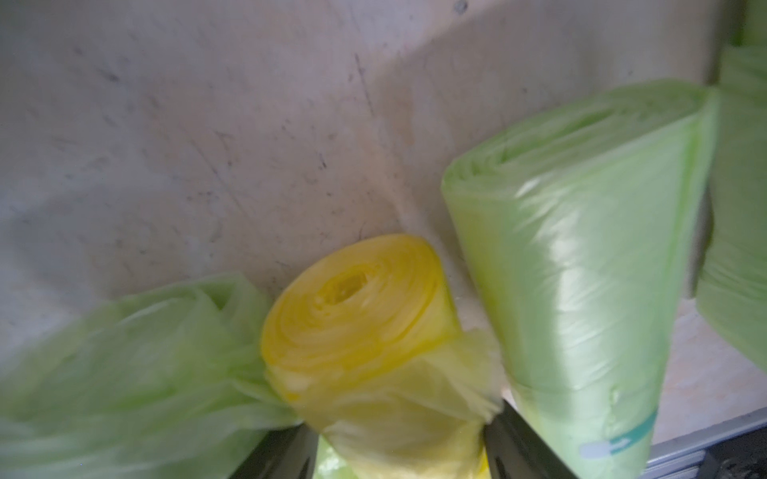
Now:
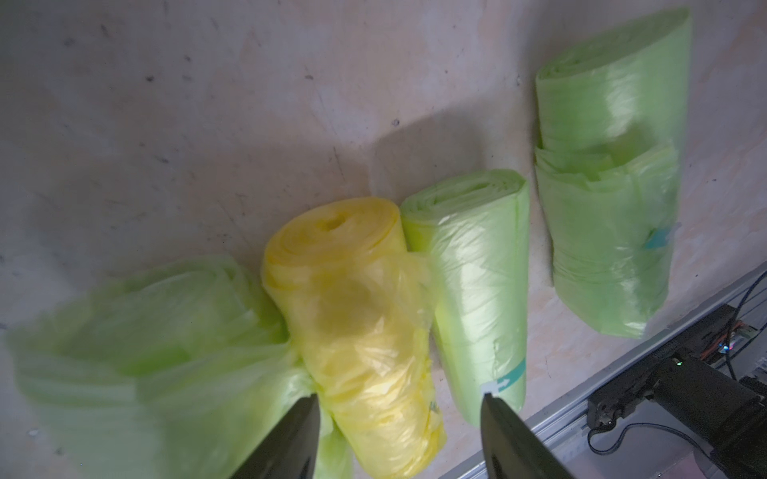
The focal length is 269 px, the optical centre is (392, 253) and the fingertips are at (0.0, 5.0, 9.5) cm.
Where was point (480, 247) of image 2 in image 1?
[602, 236]
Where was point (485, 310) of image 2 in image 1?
[600, 343]
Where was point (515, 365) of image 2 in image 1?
[643, 420]
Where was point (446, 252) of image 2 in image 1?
[530, 247]
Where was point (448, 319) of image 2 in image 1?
[530, 353]
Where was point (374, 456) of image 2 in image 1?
out of view
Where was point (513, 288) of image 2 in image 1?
[656, 305]
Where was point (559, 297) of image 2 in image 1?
[700, 316]
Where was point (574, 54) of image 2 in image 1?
out of view
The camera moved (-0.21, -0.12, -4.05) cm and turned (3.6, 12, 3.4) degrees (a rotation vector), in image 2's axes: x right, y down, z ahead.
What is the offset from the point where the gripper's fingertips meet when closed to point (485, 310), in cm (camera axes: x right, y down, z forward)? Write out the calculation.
Same point in image 1: (600, 343)
Lens distortion: small
Corrected for the turn = (600, 343) rotated by (-3.6, -12, -3.4) degrees = (529, 340)
Parallax in x = 529 - 485 = 44 px
Pixels from centre = 529 - 392 = 137 px
Depth = (focal length * move right - pixels from centre * move ahead) / parallax = (269 * (-0.21) - 137 * (-4.05)) / 44 = (-56.49 - (-554.85)) / 44 = 498.36 / 44 = 11.3 cm
Right of the camera ≈ 3.9 cm
Down from the camera ≈ 2.2 cm
From the fingertips = (right, down, depth) - fingertips = (3.9, 2.2, 11.3) - (0.0, 5.0, 9.5) = (3.9, -2.8, 1.8) cm
Would closing now pinch that exact spot? no
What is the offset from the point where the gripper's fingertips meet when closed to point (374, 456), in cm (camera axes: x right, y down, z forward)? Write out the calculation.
Same point in image 1: out of view, so can't triangulate
Depth by eye ≈ 11.4 cm
Right of the camera ≈ -0.8 cm
Down from the camera ≈ 8.0 cm
From the fingertips = (right, down, depth) - fingertips = (-0.8, 8.0, 11.4) - (0.0, 5.0, 9.5) = (-0.8, 3.0, 1.9) cm
Would closing now pinch that exact spot? no
